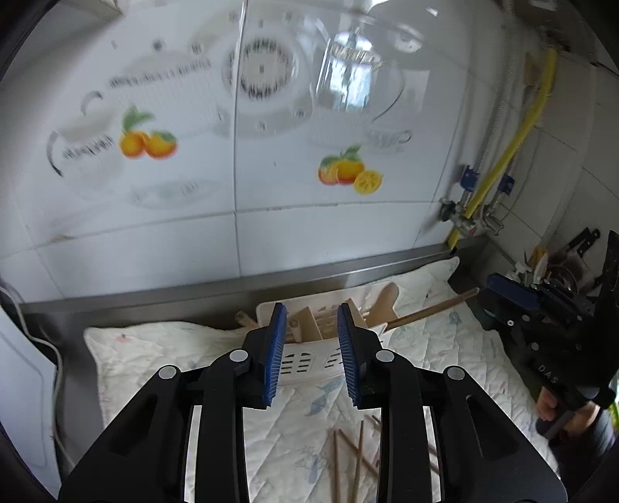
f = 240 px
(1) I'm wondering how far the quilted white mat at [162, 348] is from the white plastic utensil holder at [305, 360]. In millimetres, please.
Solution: roughly 237 mm
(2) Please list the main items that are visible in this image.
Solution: Plastic holder, wooden sticks, quilted mat, tiles, yellow pipe, grippers, knives
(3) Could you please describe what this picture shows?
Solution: A black two-fingered gripper is positioned before a pale plastic holder with wooden utensils in it, while another gripper device is held by a hand at the right.
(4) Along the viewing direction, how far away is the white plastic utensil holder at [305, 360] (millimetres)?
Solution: roughly 268 mm
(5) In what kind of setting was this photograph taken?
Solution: It appears to be a kitchen counter area with a tiled wall behind it.
